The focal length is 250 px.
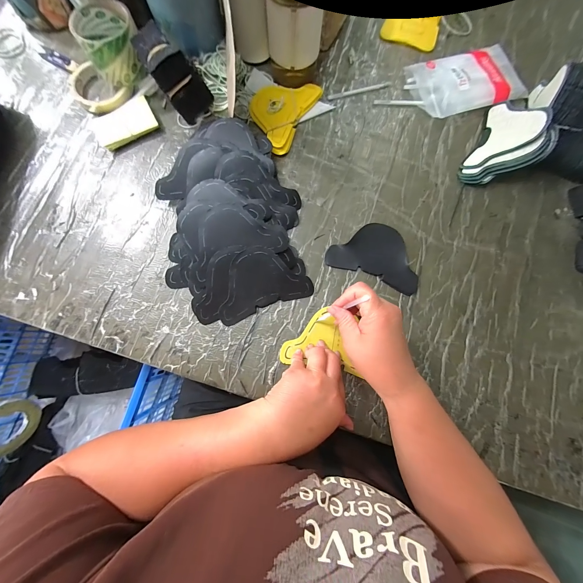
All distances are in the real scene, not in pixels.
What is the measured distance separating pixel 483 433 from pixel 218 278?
40.2 cm

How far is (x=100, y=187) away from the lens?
39.4 centimetres

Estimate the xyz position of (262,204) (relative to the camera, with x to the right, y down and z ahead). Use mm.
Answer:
(-42, -128, 368)

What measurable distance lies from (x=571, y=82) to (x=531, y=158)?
0.089m

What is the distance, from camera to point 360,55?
442 millimetres

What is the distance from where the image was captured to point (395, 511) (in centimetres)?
22.0

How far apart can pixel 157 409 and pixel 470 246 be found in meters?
0.729

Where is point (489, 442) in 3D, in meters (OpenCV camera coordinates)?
(0.254, 0.193, 0.323)

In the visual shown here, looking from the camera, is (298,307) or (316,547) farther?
(298,307)

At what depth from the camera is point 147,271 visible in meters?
0.369

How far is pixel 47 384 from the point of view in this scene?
2.086 feet

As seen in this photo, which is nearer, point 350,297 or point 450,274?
point 350,297

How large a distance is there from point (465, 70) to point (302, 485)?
0.623 metres

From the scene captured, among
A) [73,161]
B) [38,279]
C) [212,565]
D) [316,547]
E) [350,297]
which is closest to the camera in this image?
[212,565]

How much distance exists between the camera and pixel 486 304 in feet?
1.178

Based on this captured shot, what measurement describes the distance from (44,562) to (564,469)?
20.82 inches

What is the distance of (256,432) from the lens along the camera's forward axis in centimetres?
24.7

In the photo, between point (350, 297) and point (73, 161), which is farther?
point (73, 161)

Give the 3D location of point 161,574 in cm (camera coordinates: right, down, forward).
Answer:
(-7.8, 17.0, 15.1)

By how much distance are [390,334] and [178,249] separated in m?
0.304

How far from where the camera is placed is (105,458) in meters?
0.244

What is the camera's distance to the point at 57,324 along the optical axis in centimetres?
34.6

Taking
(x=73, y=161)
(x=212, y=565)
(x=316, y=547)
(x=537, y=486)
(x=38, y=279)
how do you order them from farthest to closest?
(x=73, y=161), (x=38, y=279), (x=537, y=486), (x=316, y=547), (x=212, y=565)
